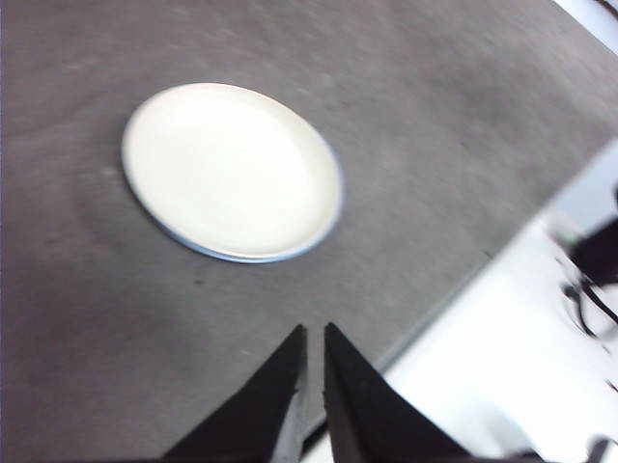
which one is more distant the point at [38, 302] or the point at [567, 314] the point at [567, 314]
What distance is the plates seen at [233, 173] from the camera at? 44 centimeters
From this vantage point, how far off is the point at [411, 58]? 63 centimeters
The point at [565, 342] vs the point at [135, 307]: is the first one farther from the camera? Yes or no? yes
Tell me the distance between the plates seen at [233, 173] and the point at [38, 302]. 20 centimeters
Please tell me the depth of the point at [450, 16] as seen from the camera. 72 centimeters
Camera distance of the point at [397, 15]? 67 centimeters
